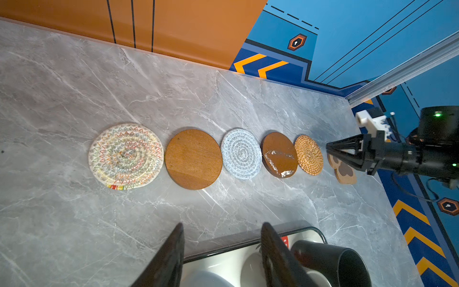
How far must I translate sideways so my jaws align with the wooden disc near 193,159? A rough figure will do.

left 5 cm

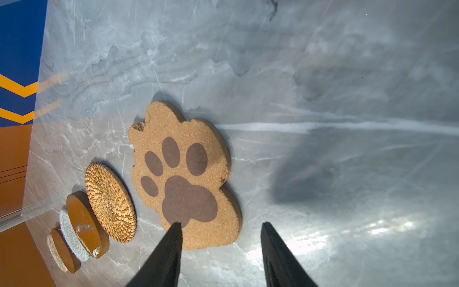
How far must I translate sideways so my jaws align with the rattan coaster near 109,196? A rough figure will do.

left 15 cm

